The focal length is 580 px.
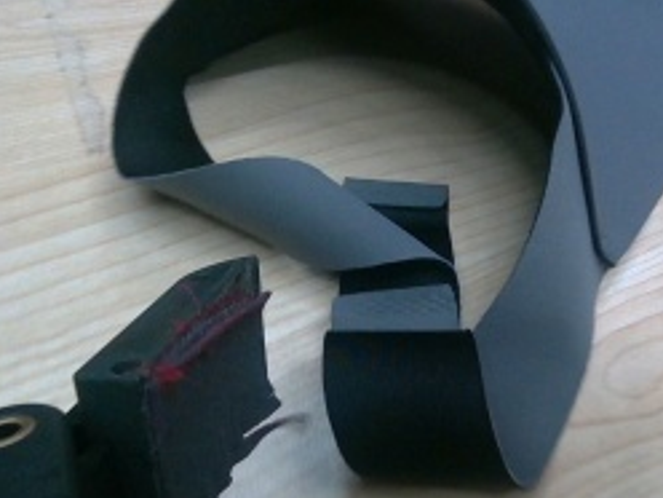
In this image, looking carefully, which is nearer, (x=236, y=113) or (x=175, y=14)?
(x=175, y=14)

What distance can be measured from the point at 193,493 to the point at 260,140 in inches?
5.55

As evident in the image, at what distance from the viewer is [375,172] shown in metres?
0.186

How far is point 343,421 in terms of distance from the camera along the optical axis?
11.3 cm

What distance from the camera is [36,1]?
268 mm

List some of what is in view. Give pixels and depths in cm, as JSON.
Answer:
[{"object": "grey strap", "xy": [407, 397], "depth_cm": 11.2}]

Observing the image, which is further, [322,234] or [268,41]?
[268,41]

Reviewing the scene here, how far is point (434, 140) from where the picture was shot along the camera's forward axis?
19.3 cm

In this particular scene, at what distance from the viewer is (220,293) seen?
8.7 cm

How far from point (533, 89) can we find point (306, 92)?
8.1cm

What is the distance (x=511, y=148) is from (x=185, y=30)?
111 millimetres

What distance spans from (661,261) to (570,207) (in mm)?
43

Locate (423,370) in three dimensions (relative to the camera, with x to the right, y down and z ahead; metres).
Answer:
(0.018, 0.024, 0.113)

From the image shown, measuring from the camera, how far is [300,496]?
12.2 centimetres

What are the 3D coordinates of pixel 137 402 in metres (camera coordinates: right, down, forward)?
(-0.021, 0.017, 0.067)

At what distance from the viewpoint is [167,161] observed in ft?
0.603

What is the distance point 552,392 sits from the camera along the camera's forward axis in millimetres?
124

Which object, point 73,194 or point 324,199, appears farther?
point 73,194
